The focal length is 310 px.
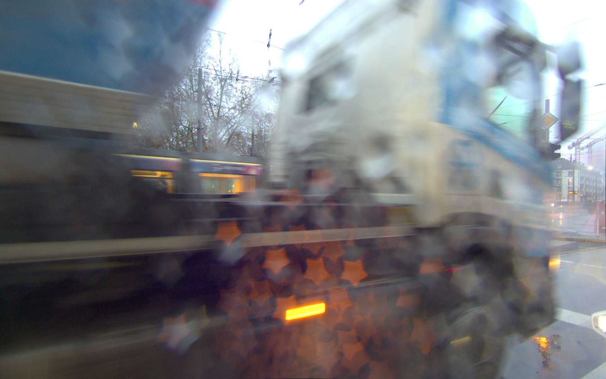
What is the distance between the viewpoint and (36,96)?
1.14m

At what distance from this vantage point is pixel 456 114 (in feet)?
6.31

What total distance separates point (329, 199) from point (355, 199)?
0.29m

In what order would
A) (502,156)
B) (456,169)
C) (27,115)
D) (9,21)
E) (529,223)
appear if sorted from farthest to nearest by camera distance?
(529,223) > (502,156) > (456,169) > (27,115) > (9,21)

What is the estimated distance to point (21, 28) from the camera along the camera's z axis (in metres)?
1.10

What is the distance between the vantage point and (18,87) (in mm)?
1127

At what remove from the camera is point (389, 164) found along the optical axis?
180 cm

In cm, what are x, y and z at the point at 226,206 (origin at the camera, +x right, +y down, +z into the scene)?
(-44, 8, 173)

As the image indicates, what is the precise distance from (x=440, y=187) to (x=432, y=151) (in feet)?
0.85

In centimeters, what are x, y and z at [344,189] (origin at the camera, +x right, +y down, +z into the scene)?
(25, -1, 200)

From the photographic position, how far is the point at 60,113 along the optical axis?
4.76ft

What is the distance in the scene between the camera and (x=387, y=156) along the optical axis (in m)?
1.61

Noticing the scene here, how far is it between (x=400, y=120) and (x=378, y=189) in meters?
0.37

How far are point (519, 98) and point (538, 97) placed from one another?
325mm

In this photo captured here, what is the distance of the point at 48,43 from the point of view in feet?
3.84

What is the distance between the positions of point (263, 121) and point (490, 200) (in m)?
2.11

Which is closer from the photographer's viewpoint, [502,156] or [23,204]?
[23,204]

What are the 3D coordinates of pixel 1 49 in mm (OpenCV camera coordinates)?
(-1164, -525, 1191)

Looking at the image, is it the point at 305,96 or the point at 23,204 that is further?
the point at 305,96

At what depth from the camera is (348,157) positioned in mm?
2065

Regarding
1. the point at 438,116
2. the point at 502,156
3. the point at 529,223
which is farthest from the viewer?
the point at 529,223

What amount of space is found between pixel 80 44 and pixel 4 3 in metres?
0.23

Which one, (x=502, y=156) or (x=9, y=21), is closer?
(x=9, y=21)
